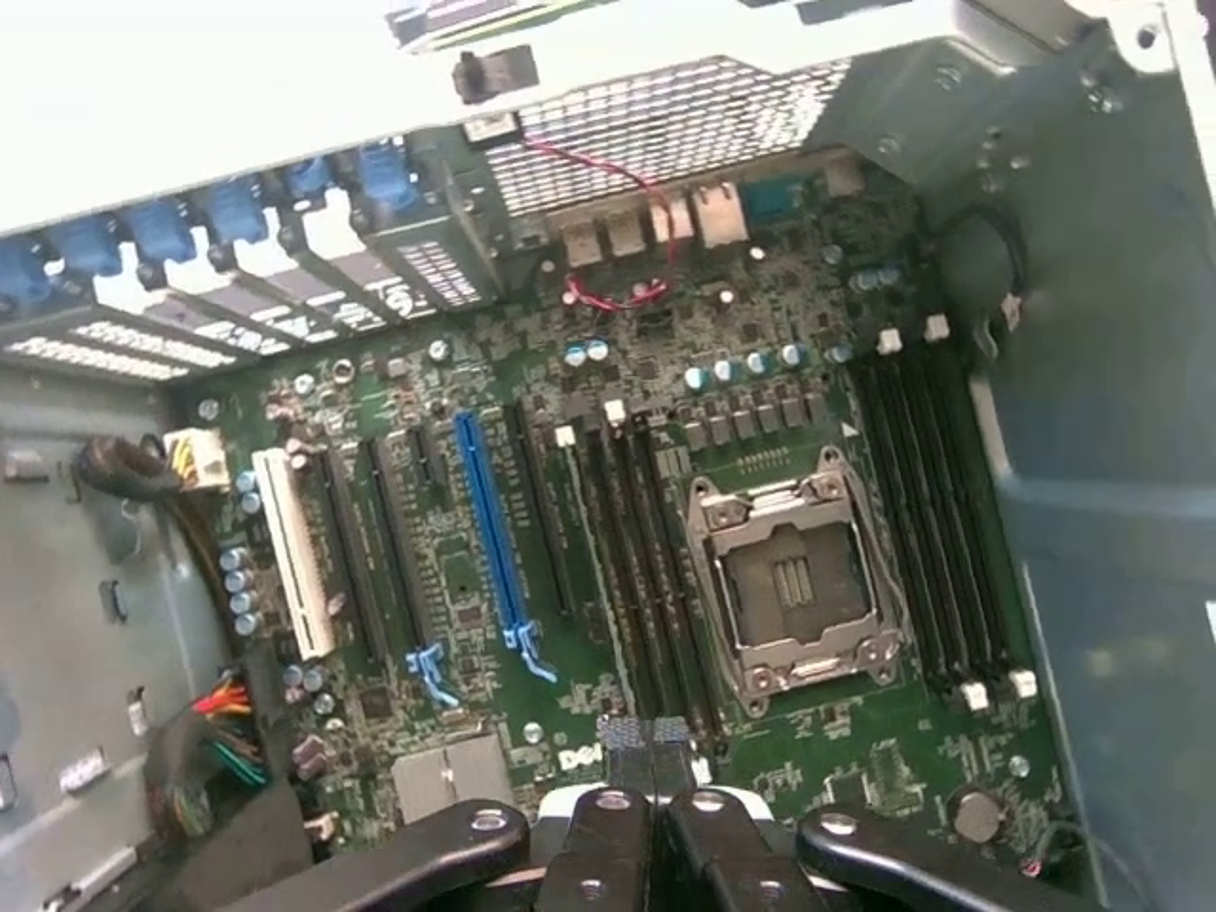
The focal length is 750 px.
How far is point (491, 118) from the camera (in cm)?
17.4
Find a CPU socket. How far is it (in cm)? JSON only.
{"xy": [791, 578], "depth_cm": 31.3}
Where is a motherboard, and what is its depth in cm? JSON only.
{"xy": [475, 759], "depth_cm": 30.8}
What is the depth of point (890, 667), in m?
0.313
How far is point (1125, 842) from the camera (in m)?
0.283
